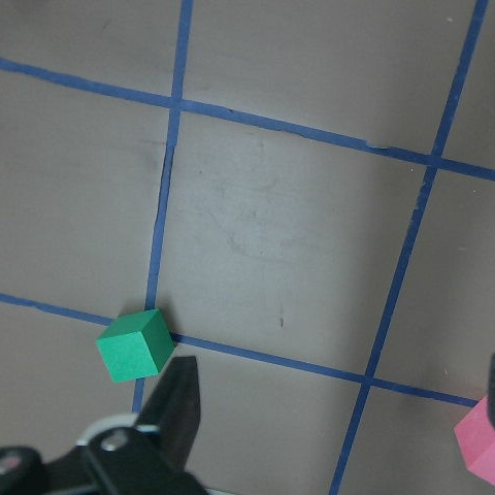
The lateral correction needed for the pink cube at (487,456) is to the right.
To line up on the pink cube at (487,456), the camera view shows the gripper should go down.
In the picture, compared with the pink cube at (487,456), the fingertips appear higher.
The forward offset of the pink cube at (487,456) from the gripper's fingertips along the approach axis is 25.8 cm.
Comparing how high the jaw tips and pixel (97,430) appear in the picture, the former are higher.
